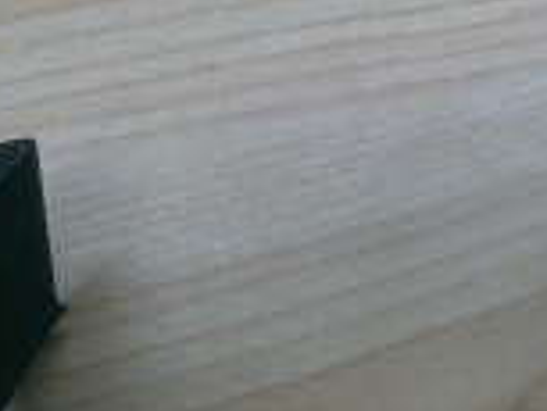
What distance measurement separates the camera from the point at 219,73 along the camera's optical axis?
0.124 m

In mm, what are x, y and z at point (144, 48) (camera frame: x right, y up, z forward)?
(-21, 26, 127)

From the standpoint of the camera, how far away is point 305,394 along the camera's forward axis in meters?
0.104

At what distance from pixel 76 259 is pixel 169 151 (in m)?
0.021

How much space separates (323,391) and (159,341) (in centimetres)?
2.4

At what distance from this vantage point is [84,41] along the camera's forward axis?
0.419 ft

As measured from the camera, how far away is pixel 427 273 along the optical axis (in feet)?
0.357

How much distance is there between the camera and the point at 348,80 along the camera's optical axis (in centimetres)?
12.2

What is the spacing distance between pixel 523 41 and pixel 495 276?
0.133 ft

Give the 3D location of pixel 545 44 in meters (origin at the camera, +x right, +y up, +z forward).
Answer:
(0.044, 0.026, 0.122)

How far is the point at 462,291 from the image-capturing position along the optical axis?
4.24 inches

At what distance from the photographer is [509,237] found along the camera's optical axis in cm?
11.0

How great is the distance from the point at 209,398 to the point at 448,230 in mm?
41

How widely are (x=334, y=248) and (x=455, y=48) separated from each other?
0.039 meters

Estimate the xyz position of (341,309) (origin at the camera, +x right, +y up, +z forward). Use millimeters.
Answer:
(10, -14, 108)

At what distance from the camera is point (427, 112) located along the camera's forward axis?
11.9 cm

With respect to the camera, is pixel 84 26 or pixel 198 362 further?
pixel 84 26

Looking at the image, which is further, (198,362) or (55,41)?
(55,41)

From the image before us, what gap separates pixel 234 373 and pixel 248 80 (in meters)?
0.046

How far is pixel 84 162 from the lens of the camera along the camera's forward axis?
0.120 meters

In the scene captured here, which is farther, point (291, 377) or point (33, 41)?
point (33, 41)
